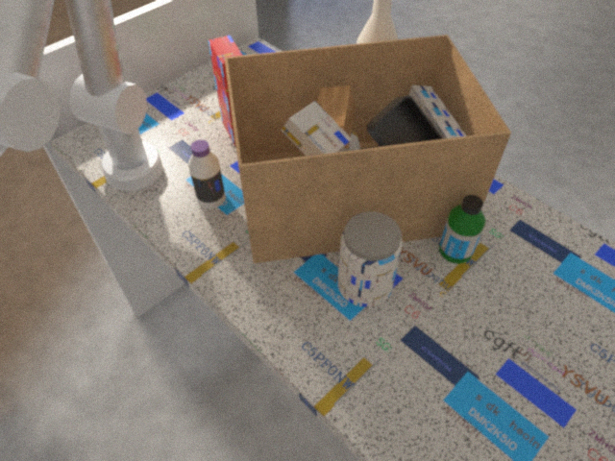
> Can you tell how far the spot at pixel (493, 323) is from the camera? Use mm. Reply in plain English.
I'd say 772mm.
> Can you tell how far the jar at (369, 258) is from the camera? Use mm. Reply in plain English.
I'd say 693mm.
> Can you tell how far the tray at (402, 124) is from the camera? Use mm. Reply in plain English.
I'd say 828mm.
> Can you tell how far the bottle at (462, 230) is from the camera? Use mm. Reply in plain English.
I'd say 778mm.
> Can you tell how far the spot at pixel (357, 217) is from the camera? Use mm. Reply in plain English.
I'd say 728mm.
